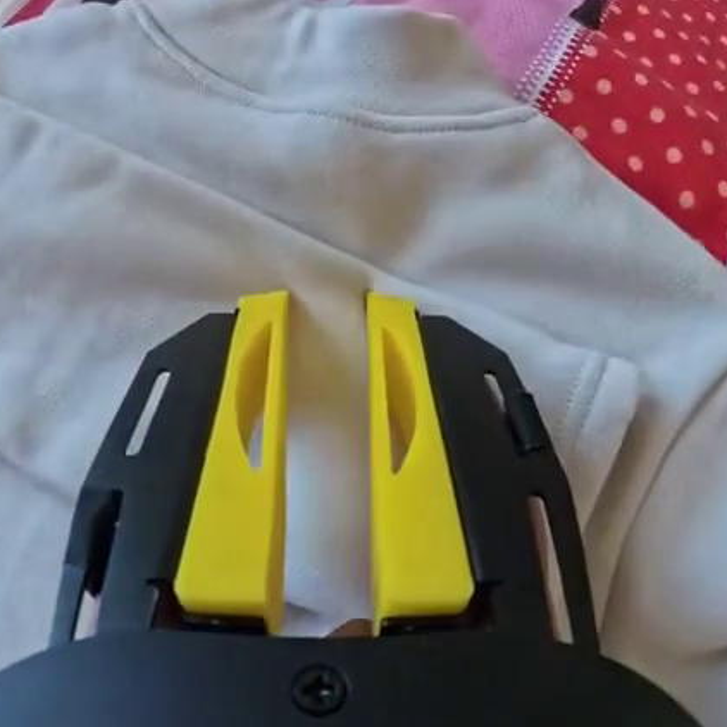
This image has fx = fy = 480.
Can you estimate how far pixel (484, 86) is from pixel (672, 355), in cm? 13.0 cm
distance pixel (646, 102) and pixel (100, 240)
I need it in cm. 26.7 cm
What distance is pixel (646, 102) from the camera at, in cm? 20.0 cm
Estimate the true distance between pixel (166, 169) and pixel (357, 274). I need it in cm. 9.5 cm
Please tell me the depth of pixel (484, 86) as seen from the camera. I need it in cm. 17.9 cm
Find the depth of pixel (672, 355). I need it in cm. 15.8 cm
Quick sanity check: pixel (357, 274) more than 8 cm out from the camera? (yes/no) yes
